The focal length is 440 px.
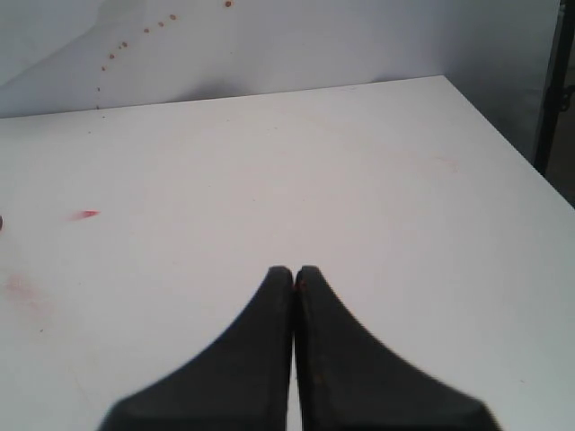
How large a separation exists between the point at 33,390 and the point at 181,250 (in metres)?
0.153

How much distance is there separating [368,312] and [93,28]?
1.859ft

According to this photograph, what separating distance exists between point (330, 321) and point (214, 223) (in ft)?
1.189

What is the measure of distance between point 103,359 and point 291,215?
0.678 ft

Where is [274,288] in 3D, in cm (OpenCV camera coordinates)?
(-0.3, 2.1, 10.1)

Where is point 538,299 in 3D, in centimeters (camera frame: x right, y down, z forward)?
(18.5, 7.5, 33.0)

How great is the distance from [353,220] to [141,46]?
445 millimetres

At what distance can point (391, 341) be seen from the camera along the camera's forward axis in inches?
12.23

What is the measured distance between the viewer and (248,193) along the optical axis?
18.82 inches

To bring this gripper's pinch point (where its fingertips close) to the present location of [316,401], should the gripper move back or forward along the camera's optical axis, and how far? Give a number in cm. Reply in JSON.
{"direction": "back", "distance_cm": 6.0}

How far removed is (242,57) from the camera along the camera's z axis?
691 millimetres

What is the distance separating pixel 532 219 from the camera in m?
0.405

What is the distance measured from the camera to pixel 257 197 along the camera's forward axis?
0.472 meters

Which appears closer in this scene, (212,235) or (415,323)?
(415,323)

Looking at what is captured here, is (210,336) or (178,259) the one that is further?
(178,259)

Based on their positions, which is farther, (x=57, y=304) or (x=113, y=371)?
(x=57, y=304)

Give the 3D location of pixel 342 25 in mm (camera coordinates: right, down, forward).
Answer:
(83, -258, 668)

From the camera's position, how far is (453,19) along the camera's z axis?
2.181ft

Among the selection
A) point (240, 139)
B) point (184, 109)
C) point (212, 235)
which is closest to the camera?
point (212, 235)

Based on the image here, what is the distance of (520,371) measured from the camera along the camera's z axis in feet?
0.932

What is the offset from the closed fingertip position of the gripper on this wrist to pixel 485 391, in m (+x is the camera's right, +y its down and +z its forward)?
(0.120, 0.086, 0.155)

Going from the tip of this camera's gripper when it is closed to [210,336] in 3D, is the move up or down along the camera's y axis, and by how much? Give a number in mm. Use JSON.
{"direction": "down", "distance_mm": 69}

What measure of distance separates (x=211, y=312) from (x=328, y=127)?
0.331m

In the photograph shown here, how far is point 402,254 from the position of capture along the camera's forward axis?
38.2cm

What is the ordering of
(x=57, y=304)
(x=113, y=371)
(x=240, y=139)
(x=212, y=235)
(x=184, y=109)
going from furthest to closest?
(x=184, y=109) > (x=240, y=139) > (x=212, y=235) > (x=57, y=304) > (x=113, y=371)

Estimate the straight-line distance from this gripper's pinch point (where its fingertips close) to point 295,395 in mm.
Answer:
183

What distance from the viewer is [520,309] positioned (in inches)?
12.77
